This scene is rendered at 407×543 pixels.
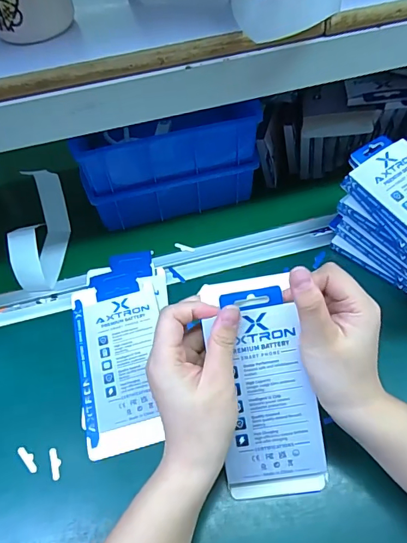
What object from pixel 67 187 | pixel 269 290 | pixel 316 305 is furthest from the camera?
pixel 67 187

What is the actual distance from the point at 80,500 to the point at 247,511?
0.462ft

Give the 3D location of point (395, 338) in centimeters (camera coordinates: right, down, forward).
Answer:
(19.8, 6.9, 43.3)

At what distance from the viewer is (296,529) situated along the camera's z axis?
33.5cm

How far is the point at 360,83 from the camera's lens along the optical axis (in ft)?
1.49

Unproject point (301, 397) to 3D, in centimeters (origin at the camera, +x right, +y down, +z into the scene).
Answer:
(7.6, 9.6, 32.1)

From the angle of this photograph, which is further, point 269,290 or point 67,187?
point 67,187

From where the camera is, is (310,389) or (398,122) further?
(398,122)

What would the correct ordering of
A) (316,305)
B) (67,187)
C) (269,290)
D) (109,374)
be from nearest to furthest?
(316,305)
(269,290)
(109,374)
(67,187)

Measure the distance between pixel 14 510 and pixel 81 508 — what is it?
56mm

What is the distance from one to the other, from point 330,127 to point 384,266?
16.7 centimetres

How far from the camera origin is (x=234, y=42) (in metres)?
0.31

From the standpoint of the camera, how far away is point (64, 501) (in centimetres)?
35.3

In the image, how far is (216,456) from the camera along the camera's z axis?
0.29 metres

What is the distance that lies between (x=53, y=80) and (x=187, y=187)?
204 mm

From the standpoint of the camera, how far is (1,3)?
0.29 meters

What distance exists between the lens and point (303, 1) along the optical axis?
0.938ft

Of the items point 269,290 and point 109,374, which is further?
point 109,374

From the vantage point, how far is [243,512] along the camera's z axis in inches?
13.47

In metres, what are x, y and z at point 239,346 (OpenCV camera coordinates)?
(0.027, 0.057, 0.317)

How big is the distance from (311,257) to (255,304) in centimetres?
18.2

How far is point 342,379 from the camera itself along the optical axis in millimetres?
298

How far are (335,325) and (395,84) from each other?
0.975 ft
